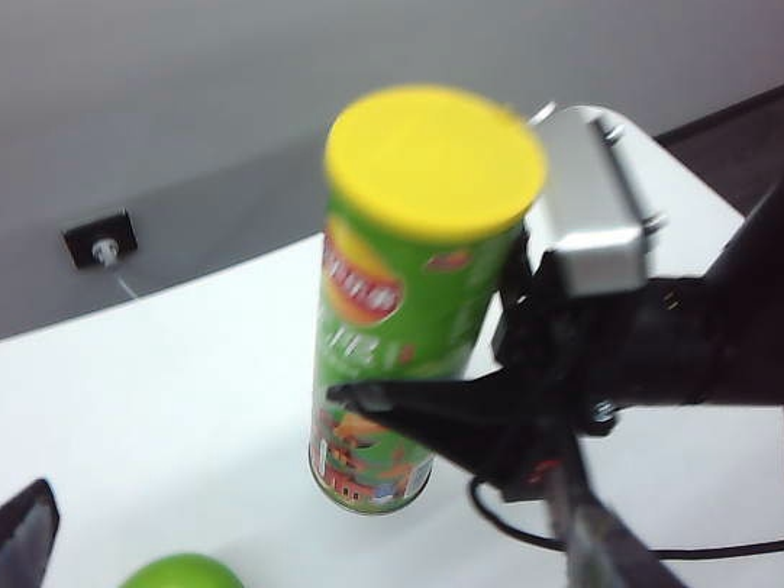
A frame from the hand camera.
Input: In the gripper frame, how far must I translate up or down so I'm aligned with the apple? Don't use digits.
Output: Twenty-three centimetres down.
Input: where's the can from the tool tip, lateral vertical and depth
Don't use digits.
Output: Three centimetres right, zero centimetres up and thirteen centimetres forward.
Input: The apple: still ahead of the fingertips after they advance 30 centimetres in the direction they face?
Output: No.
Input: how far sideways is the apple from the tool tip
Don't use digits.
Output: Nine centimetres left.
